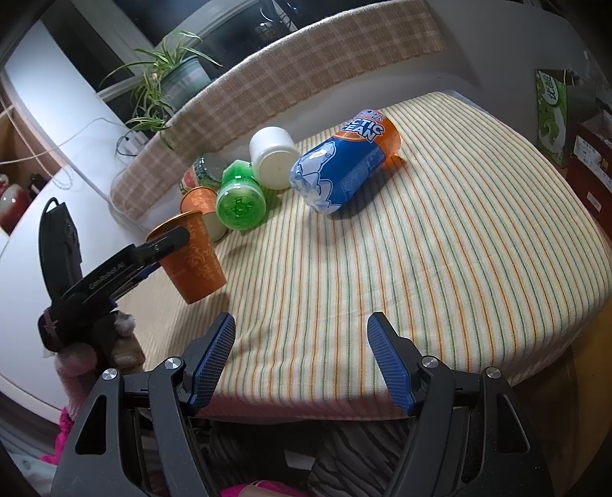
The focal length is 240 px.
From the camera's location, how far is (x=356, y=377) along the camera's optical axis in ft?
0.465

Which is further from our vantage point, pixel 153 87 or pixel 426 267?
pixel 153 87

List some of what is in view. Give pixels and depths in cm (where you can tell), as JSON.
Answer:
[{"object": "striped cloth", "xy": [477, 248], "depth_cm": 14.4}, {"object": "spider plant", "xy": [168, 80], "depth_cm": 39.7}, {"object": "green carton", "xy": [551, 114]}]

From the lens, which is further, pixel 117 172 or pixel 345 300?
pixel 117 172

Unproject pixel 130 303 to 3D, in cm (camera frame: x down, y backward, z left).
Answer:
(11.3, -41.5, 38.2)

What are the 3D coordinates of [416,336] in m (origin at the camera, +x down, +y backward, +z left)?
(0.055, -0.137, -0.077)

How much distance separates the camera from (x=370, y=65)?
31.5 centimetres

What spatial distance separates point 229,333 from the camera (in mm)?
106

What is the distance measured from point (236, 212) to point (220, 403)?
22.8 centimetres

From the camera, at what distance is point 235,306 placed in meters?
0.242

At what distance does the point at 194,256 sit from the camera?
21.2cm

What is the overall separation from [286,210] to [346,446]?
324 mm

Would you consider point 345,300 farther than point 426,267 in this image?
Yes

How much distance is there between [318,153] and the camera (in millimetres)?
212

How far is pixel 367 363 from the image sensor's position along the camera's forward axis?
0.473 feet

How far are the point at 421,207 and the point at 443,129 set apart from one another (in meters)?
0.148

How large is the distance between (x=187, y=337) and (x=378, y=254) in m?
0.239

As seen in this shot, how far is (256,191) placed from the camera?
28.1 centimetres
